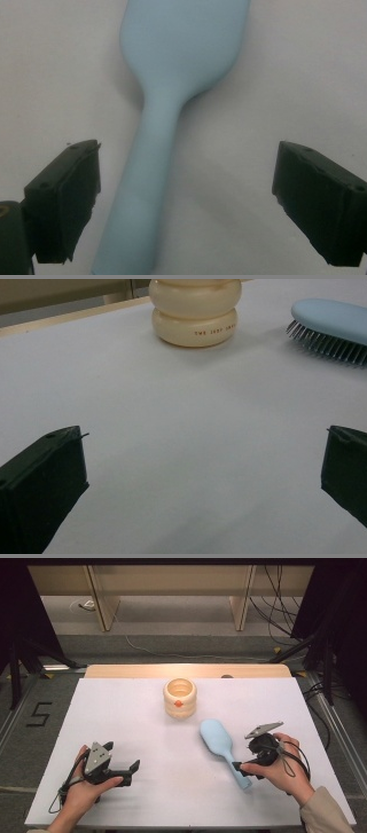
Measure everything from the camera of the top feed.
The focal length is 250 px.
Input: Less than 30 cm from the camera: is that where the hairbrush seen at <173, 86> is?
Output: Yes.
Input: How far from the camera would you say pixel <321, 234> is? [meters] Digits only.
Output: 0.077
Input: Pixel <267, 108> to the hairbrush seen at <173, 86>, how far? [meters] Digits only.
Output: 0.071
